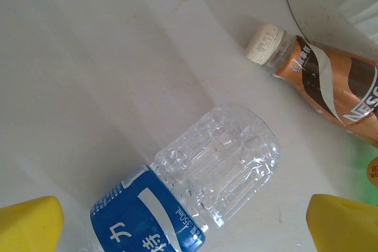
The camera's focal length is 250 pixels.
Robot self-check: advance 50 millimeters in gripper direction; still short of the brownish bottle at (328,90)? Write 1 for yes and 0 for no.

1

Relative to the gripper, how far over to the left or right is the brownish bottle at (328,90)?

I'd say 11.3 centimeters right.

